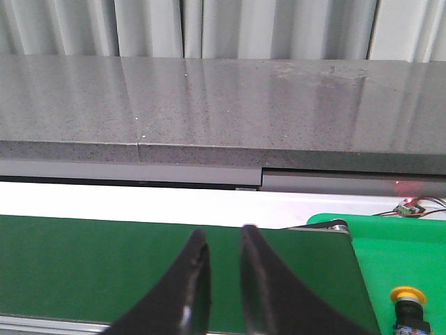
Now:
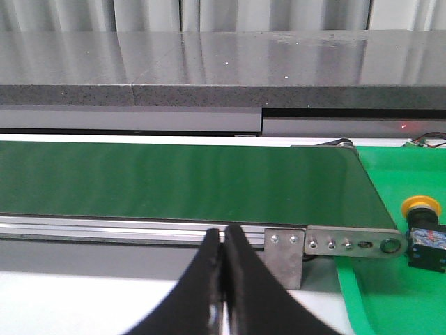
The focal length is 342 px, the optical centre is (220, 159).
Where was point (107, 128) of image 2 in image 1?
[113, 179]
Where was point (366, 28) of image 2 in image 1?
[366, 56]
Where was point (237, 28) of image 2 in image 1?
[239, 53]
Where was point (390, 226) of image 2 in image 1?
out of view
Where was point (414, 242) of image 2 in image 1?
out of view
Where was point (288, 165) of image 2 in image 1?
[286, 255]
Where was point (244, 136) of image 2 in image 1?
[245, 189]
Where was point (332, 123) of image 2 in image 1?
[329, 180]
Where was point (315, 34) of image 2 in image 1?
[315, 66]
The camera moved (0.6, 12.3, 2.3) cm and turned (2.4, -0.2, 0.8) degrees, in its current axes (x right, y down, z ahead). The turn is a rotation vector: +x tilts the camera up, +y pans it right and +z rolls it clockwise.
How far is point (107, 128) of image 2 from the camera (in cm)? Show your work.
In image 1: (113, 179)
Lens distortion: small
Corrected for the turn = (113, 179) rotated by (-2.4, 0.2, -0.8) degrees = (114, 195)
Shift in y = 195 - 128 = 67 px
Pixels from centre = 195 - 159 = 36 px
Depth = (focal length * move down - pixels from centre * move ahead) / shift = (342 * 12.3 - 36 * 2.3) / 67 = (4206.6 - 82.8) / 67 = 4123.8 / 67 = 61.5 cm
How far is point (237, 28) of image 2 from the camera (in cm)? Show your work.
In image 1: (239, 53)
Lens distortion: small
Corrected for the turn = (239, 53) rotated by (-2.4, 0.2, -0.8) degrees = (239, 68)
Shift in y = 68 - 28 = 40 px
Pixels from centre = 68 - 159 = -91 px
Depth = (focal length * move down - pixels from centre * move ahead) / shift = (342 * 12.3 - (-91) * 2.3) / 40 = (4206.6 - (-209.3)) / 40 = 4415.9 / 40 = 110.4 cm
